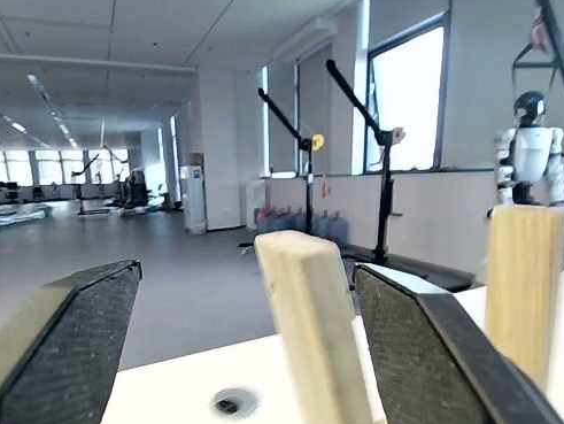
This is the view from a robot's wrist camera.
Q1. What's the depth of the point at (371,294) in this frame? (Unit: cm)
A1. 9.0 centimeters

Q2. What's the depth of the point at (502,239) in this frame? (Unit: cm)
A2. 22.5 centimeters

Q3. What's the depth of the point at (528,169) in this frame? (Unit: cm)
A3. 195.7 centimeters

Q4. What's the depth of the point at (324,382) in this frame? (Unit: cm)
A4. 12.9 centimeters

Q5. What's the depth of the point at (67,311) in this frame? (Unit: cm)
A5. 6.2 centimeters

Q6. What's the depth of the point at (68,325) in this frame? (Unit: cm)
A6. 6.2 centimeters

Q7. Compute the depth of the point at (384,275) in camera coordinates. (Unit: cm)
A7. 8.5 centimeters

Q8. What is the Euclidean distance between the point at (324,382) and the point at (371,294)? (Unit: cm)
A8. 5.8 centimeters

